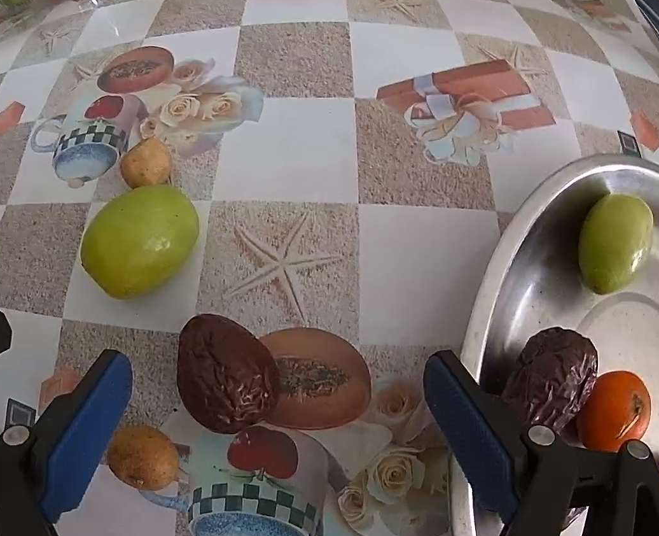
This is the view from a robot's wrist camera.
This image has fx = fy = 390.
Q: what depth is point (251, 137) at
[cm] Reply in plain English.
A: The image puts point (251, 137) at a depth of 17.6 cm.
Q: Could you estimate how far the counter located at (296, 153) is from the camera? [cm] Reply in plain English.
A: In camera coordinates, the counter located at (296, 153) has a depth of 17.4 cm.
Q: What's the depth of the wrinkled dark fruit located at (558, 377) in this frame? [cm] Reply in plain English.
A: The camera sees the wrinkled dark fruit located at (558, 377) at a depth of 11.5 cm.
Q: Please tell me the depth of point (228, 205) as seen from the camera. [cm] Reply in plain English.
A: Point (228, 205) lies at roughly 16.5 cm from the camera.
Q: Report the depth value at the small brown fruit located at (142, 458). [cm] Reply in plain English.
A: The range from the camera to the small brown fruit located at (142, 458) is 11.1 cm.
Q: Distance from camera to point (463, 529): does it exceed 5 cm? True or false?
A: True
Q: In this picture, how far from the camera is the metal bowl located at (487, 293)? [cm] Reply in plain English.
A: The metal bowl located at (487, 293) is at a depth of 12.2 cm.
Q: Tell me how far it is between the small brown fruit located at (142, 458) and the metal bowl located at (487, 293). [cm] Reply in plain English.
A: The distance of the small brown fruit located at (142, 458) from the metal bowl located at (487, 293) is about 12.8 cm.
